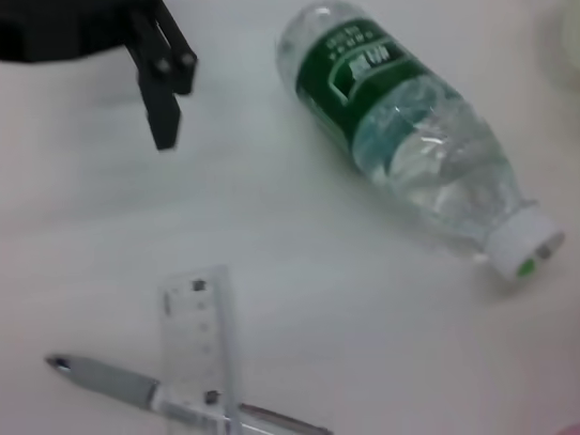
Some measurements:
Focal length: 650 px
Wider than 8 centimeters? I mean the bottle at (406, 127). (yes/no)
no

longest dimension the bottle at (406, 127)
Use cm. Leave out the unit.
17.8

What distance separates the pen at (124, 386) from the bottle at (406, 127) (cm)? Leave out the unit.
16.9

Camera-to-pen at (124, 386) range (cm)? Leave out the unit.
28.0

What's the distance from my viewpoint to the bottle at (406, 127) (cm)? Leave out the unit.
30.0

